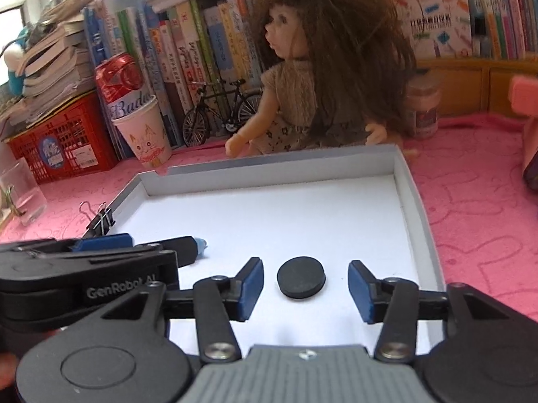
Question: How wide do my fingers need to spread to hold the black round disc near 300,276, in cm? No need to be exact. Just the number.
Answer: 3

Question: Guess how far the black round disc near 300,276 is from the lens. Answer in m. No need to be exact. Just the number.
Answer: 0.20

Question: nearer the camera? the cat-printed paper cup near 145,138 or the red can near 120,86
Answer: red can

